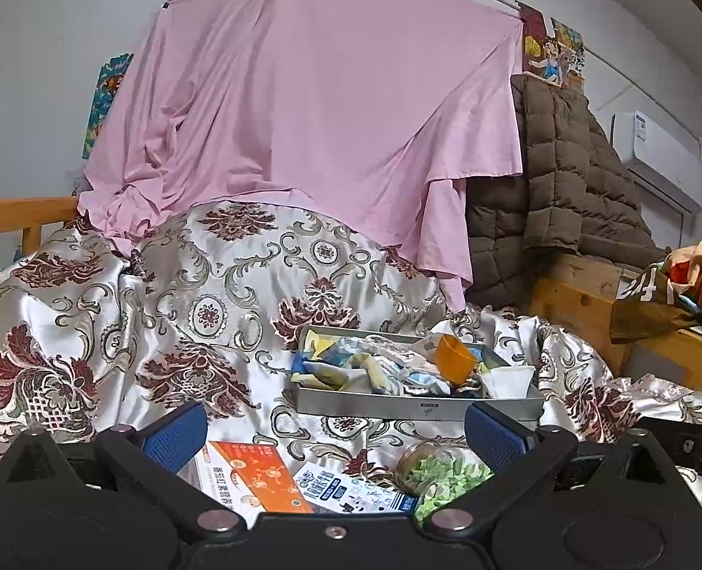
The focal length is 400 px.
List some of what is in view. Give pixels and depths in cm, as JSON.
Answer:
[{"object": "shiny floral bedspread", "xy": [64, 326], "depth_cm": 33.3}, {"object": "white-and-blue carton", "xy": [347, 491], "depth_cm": 31.4}, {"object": "white cup", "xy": [507, 382], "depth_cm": 54.2}, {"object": "pink sheet", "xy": [310, 112], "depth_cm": 112.2}, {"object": "orange packet", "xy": [251, 478], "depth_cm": 26.9}]

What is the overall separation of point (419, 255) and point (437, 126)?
15.96 inches

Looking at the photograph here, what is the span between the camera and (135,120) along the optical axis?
39.53 inches

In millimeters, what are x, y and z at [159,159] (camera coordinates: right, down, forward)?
(-557, -375, 1041)

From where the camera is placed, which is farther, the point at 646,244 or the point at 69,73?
the point at 69,73

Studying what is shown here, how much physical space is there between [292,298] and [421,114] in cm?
81.5

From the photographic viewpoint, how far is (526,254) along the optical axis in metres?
0.877

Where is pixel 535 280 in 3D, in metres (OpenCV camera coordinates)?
(0.439, -0.016, 0.886)

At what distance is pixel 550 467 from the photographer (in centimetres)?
7.4

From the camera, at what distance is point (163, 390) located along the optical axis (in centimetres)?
40.7

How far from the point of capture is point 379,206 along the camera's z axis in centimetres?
117.9

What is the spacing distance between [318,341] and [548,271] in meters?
0.573

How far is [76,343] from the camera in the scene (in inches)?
12.75

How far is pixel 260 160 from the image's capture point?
109.3cm

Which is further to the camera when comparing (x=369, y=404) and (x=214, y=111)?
(x=214, y=111)

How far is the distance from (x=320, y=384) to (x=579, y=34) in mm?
1878

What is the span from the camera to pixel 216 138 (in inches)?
42.60

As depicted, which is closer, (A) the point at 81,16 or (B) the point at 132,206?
(B) the point at 132,206
